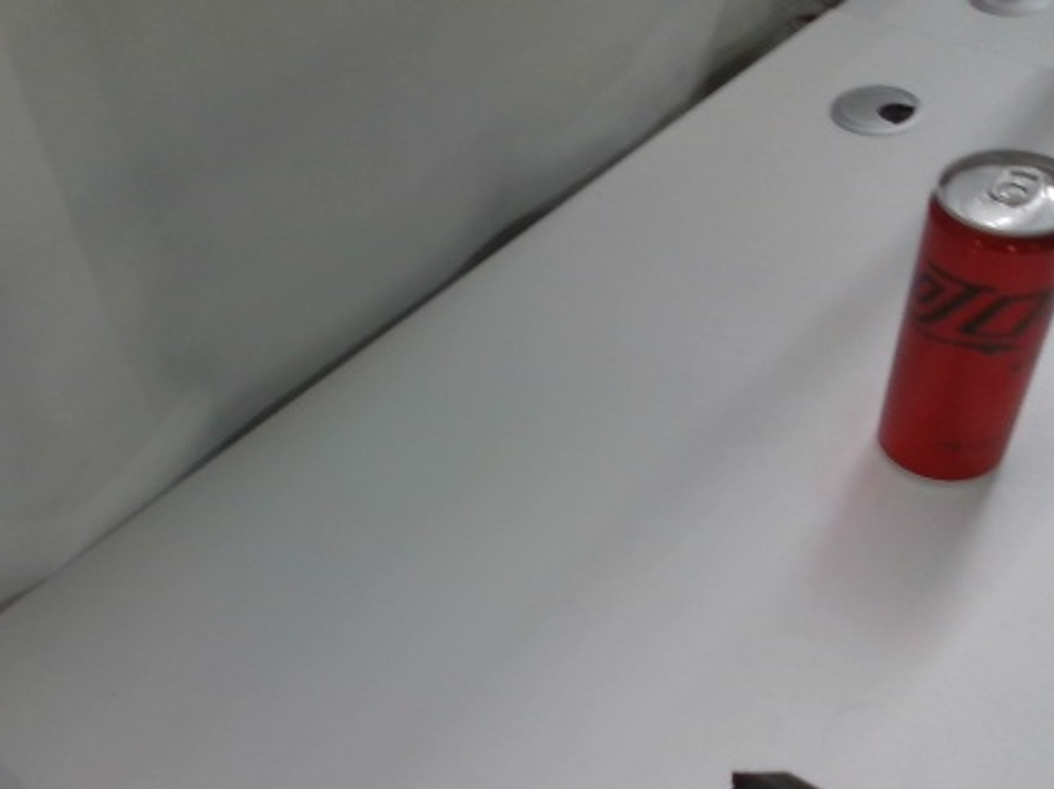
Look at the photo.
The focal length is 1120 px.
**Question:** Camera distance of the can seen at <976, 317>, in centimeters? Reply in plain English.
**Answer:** The distance from the camera to the can seen at <976, 317> is 42.4 cm.

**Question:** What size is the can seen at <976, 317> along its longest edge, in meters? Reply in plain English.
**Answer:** The estimated length of the can seen at <976, 317> is 0.133 m.

